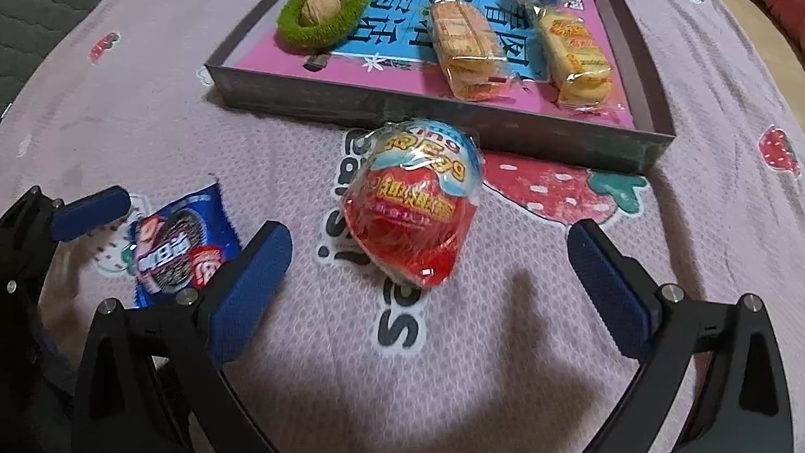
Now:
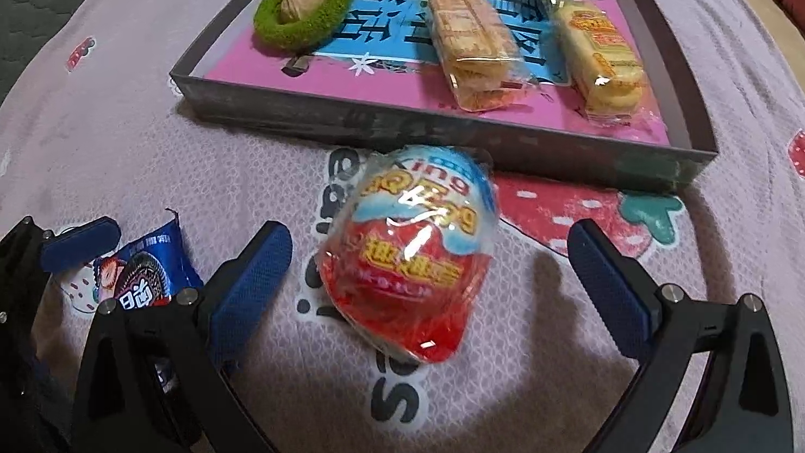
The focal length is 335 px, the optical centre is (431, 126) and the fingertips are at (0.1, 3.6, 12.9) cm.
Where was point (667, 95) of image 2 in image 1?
[636, 90]
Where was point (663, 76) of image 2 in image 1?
[633, 75]
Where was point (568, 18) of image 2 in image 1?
[549, 26]
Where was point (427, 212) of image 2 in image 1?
[428, 161]
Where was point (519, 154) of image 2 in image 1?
[503, 136]
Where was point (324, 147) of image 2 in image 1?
[341, 129]
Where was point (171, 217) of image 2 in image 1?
[212, 181]
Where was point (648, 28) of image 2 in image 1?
[623, 34]
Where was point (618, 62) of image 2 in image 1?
[588, 61]
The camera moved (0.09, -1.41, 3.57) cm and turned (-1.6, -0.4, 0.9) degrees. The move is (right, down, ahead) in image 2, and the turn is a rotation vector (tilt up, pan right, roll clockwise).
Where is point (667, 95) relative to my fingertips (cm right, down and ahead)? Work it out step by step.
Match in image 1: (636, 90)
Lens distortion: too large to triangulate
Depth ≈ 17.1 cm
Right of the camera ≈ 14.8 cm
Down from the camera ≈ -2.0 cm
Offset = (right, down, depth) - fingertips = (14.8, -2.0, 17.1) - (0.1, 3.6, 12.9) = (14.7, -5.6, 4.2) cm
Between the fingers? no
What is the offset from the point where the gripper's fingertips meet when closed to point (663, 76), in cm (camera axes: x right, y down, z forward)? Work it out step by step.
Match in image 1: (633, 75)
Lens distortion: too large to triangulate
Depth ≈ 18.0 cm
Right of the camera ≈ 15.3 cm
Down from the camera ≈ -3.3 cm
Offset = (right, down, depth) - fingertips = (15.3, -3.3, 18.0) - (0.1, 3.6, 12.9) = (15.2, -6.9, 5.1) cm
Between the fingers? no
